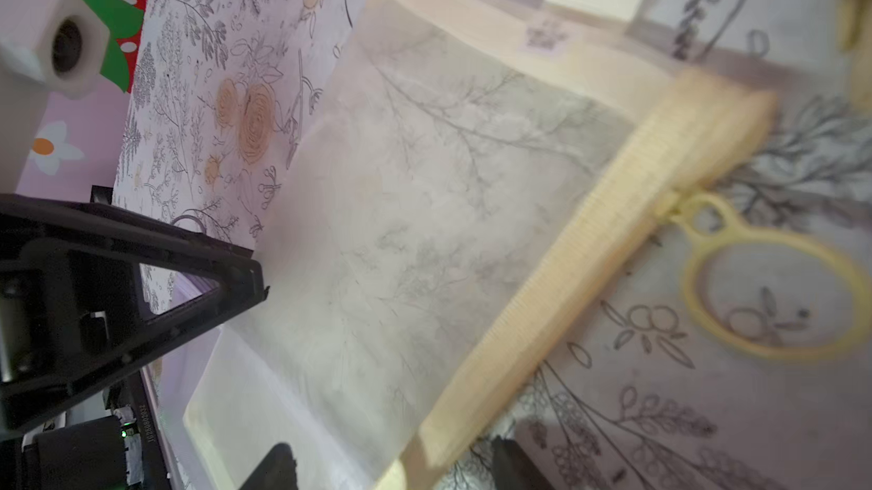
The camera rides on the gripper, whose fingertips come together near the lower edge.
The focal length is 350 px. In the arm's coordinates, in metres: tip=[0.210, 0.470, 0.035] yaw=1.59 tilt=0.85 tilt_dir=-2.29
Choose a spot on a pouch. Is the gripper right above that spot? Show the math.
Pouch: at (439, 231)
Where the gripper would land: (431, 445)
Gap right in the image ≈ 0.002 m
Gap up in the image ≈ 0.062 m
Image right, in the arm's axes = (cos(yaw), sin(yaw)) = (cos(1.59), sin(1.59)) = (-0.019, 1.000)
Image up, in the arm's axes = (-sin(yaw), cos(yaw)) = (-1.000, -0.019)
Move = gap right * image right + gap up * image up = 0.002 * (-0.019, 1.000) + 0.062 * (-1.000, -0.019) = (-0.062, 0.001) m
New position = tip + move = (0.210, 0.470) + (-0.062, 0.001) = (0.148, 0.471) m
Distance to move = sqrt((-0.062)^2 + 0.001^2) = 0.062 m
Lined up (within 0.02 m)? 0.062 >= 0.02, so no
